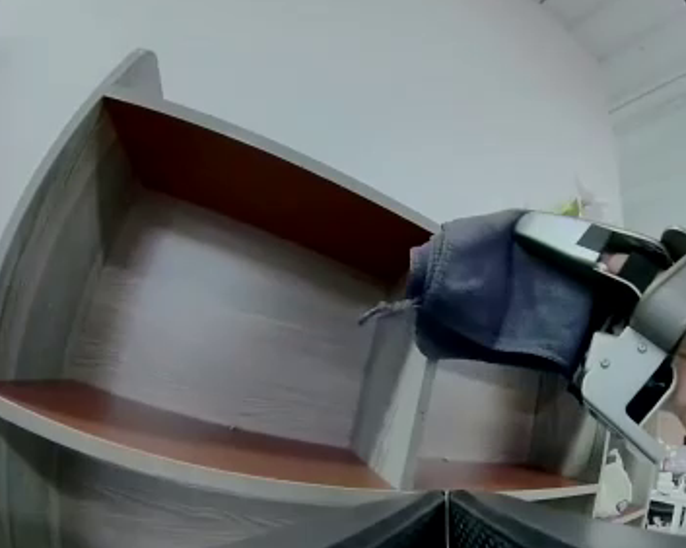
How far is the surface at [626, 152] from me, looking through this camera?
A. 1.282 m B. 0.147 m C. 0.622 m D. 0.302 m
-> A
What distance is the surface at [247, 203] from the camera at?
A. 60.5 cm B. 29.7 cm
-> B
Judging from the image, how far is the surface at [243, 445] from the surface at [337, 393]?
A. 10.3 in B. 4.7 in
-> B
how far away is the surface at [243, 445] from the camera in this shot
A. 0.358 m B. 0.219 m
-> B
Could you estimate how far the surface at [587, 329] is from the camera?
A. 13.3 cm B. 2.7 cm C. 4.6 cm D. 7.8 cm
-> A
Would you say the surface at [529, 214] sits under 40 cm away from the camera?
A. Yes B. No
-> A
